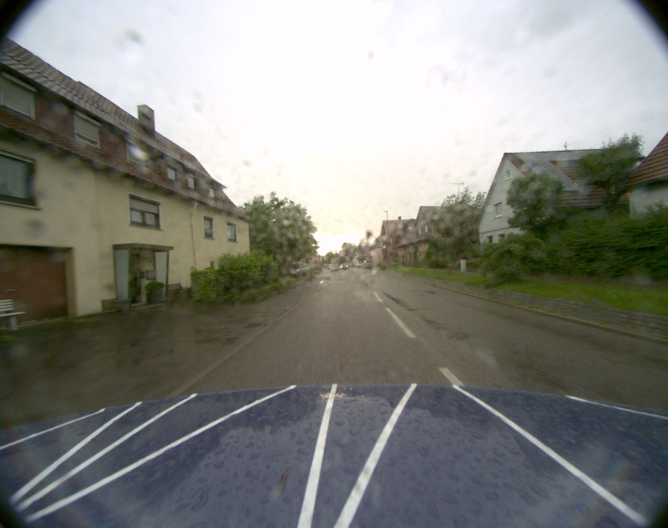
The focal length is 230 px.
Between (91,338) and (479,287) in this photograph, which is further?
(479,287)

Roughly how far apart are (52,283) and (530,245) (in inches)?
631

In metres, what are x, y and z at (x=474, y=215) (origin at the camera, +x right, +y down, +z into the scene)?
(17.08, -6.31, 28.91)

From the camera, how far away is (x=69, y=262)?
24.0 ft

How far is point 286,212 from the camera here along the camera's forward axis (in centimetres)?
2513

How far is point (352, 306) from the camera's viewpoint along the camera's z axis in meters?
9.18

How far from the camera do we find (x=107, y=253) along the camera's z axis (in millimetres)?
8339

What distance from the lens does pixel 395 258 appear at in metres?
46.7

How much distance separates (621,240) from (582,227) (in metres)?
1.97

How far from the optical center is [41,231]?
6.67 metres

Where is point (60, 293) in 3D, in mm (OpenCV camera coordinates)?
(-8448, 809, 7203)

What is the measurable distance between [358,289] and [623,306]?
10490 millimetres

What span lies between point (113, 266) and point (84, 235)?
127 centimetres

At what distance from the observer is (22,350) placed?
5.05m

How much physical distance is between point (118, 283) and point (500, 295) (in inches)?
540

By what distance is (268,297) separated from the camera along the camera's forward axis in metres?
11.4

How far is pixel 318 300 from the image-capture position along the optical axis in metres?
11.2

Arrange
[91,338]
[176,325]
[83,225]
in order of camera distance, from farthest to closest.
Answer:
[83,225], [176,325], [91,338]

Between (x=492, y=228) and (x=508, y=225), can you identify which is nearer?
(x=508, y=225)

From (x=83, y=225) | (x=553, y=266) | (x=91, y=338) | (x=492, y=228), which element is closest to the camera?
(x=91, y=338)

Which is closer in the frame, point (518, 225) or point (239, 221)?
point (518, 225)

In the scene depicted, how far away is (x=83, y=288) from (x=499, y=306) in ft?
44.7

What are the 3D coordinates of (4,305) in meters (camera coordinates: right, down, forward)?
(-8.62, 1.01, 6.11)
